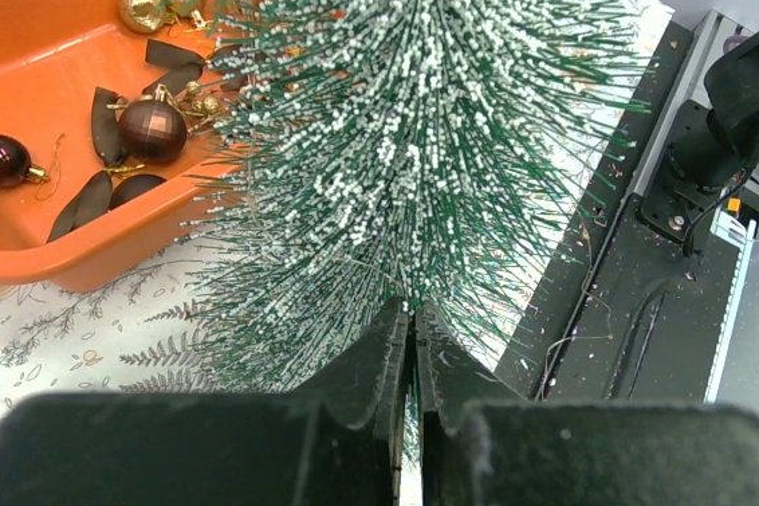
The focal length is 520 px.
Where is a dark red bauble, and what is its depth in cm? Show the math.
Position in the image: (153, 129)
Endpoints: (152, 99), (152, 161)
Span in the image = 161 − 99 = 62 px
True span ≈ 4.6 cm
Depth = focal length × true span / span in the image = 520 × 4.6 / 62 = 38.6 cm
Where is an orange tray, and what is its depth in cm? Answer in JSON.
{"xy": [39, 65], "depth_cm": 43.3}
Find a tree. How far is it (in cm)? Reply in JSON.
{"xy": [428, 117], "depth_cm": 12.2}
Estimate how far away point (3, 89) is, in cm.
41.6
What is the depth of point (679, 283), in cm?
47.6
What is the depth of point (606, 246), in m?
0.484
